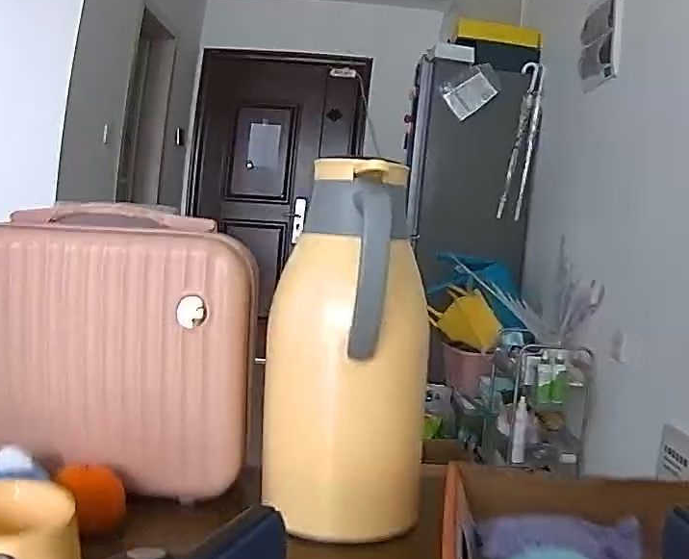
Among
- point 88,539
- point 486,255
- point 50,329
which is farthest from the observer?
point 486,255

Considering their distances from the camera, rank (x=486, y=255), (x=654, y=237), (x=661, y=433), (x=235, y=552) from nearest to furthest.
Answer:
(x=235, y=552)
(x=661, y=433)
(x=654, y=237)
(x=486, y=255)

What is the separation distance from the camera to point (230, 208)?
4944 mm

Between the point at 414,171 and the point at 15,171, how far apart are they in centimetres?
173.5

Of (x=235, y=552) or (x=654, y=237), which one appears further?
(x=654, y=237)

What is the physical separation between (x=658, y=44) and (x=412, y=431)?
1737mm

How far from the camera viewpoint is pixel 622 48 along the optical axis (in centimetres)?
217.7

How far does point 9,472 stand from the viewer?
483 mm

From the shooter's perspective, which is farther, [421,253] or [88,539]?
[421,253]

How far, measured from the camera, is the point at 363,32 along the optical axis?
481.9cm

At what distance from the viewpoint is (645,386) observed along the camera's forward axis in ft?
5.883

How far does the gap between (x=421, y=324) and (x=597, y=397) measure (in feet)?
5.754

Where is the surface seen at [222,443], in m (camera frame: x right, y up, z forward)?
(-0.108, -0.139, 0.610)

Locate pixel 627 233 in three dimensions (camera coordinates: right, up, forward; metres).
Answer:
(0.839, 0.147, 2.030)

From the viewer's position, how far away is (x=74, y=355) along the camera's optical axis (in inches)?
23.27

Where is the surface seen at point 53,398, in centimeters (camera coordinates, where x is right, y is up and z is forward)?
(-26.0, -9.9, 59.3)

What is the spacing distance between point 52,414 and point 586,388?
1.957 metres

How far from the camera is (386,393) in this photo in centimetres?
56.6

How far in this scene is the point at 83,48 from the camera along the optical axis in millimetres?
2771

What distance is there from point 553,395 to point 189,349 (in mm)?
1738

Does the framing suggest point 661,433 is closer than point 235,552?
No

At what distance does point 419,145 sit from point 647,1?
1393 mm

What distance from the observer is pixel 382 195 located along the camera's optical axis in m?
0.536
